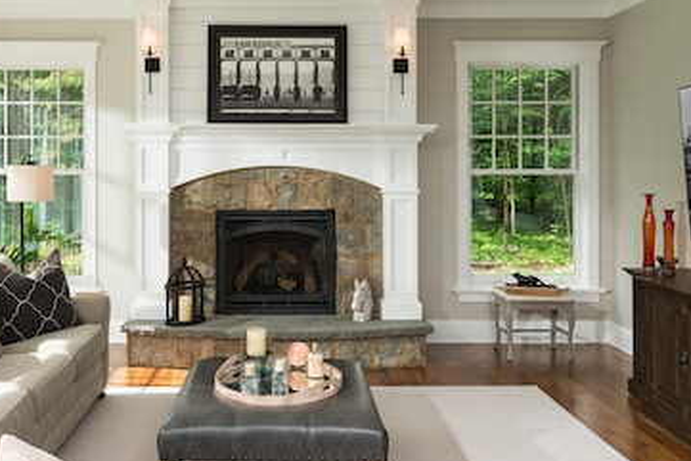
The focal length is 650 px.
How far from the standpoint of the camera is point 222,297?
5.22 m

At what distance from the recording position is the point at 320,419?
284 cm

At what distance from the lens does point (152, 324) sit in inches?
189

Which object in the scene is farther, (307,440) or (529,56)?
(529,56)

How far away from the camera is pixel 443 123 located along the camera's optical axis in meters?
5.59

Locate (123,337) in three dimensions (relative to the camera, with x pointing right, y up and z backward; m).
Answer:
(-1.87, -0.90, -5.41)

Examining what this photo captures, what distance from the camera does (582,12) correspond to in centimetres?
558

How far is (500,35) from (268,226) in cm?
253

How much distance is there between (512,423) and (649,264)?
1.54 metres

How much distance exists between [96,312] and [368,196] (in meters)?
2.27

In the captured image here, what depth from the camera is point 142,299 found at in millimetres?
5040

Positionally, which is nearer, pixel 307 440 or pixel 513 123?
pixel 307 440

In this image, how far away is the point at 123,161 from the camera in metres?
5.33

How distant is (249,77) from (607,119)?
304 centimetres

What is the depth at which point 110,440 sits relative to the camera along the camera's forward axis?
349cm

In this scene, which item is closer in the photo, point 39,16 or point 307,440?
point 307,440

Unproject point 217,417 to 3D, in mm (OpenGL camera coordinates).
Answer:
(-554, -794, -2809)

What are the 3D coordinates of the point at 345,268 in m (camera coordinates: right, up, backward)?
(-0.02, -0.30, -5.28)

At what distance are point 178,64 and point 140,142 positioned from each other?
2.31ft

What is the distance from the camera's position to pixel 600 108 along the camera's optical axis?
224 inches

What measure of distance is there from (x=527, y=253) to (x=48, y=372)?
408cm
